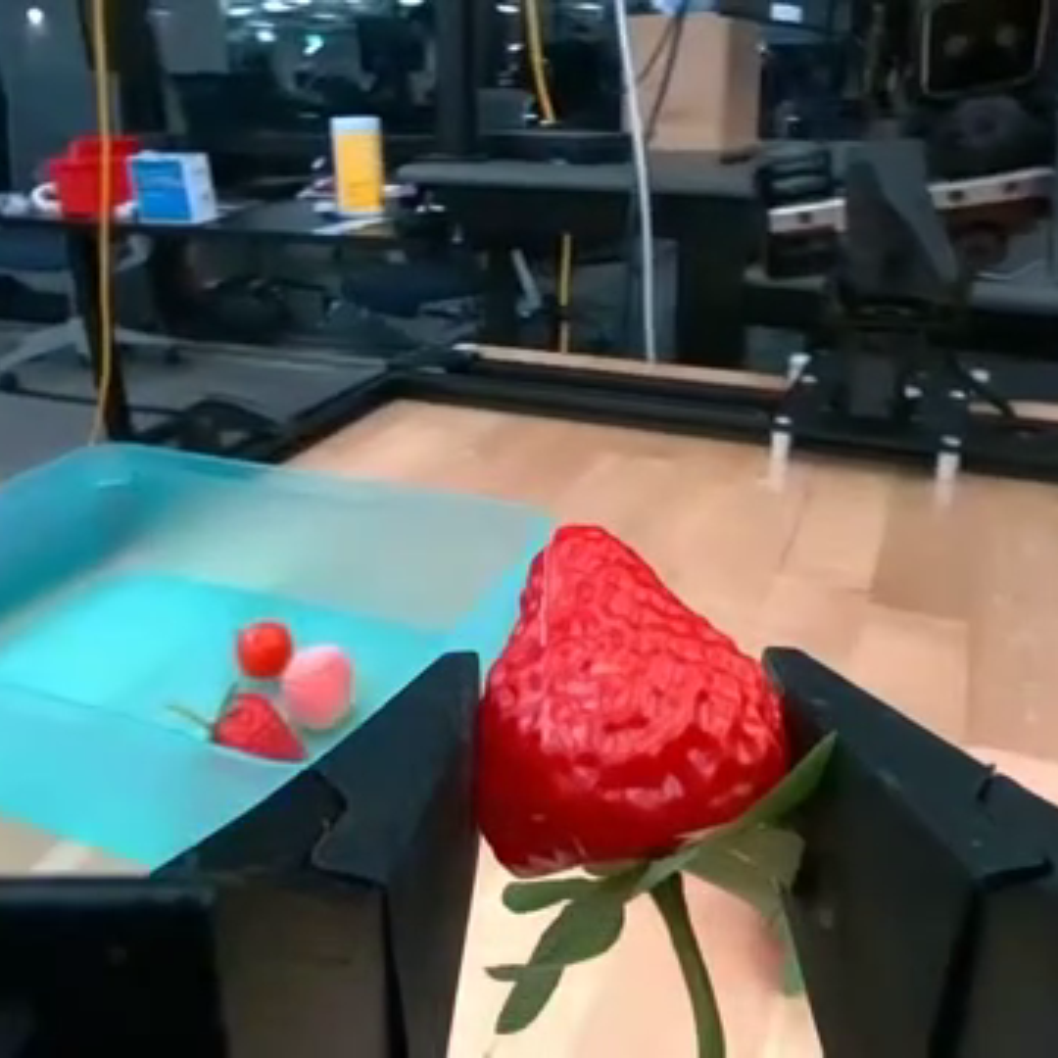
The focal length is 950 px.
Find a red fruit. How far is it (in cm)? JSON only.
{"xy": [633, 736], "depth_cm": 7.9}
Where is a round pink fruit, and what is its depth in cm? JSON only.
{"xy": [312, 686], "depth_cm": 36.6}
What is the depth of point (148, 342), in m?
3.931
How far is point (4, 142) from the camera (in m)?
3.874
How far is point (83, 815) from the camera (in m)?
0.310
